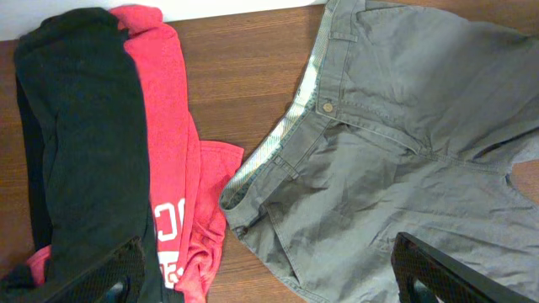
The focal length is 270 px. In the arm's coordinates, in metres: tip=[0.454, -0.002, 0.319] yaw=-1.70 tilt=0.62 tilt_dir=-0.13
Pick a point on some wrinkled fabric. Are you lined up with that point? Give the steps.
Wrinkled fabric: pixel (407, 130)
Going straight down, the gripper lands at: (269, 208)
Offset right in the image ≈ 0.222 m
Offset up in the image ≈ 0.126 m
Image right, in the arm's axes = (cos(yaw), sin(yaw)) = (cos(-1.70), sin(-1.70)) = (-0.129, -0.992)
Image up, in the arm's axes = (-sin(yaw), cos(yaw)) = (0.992, -0.129)
Move = offset right × image right + offset up × image up = 0.222 × (-0.129, -0.992) + 0.126 × (0.992, -0.129) = (0.096, -0.236) m
Target = tip + move = (0.454, -0.002) + (0.096, -0.236) = (0.550, -0.238) m
Length of the move = √(0.096² + (-0.236)²) = 0.255 m
Lined up (within 0.02 m)? 0.255 ≥ 0.02, so no
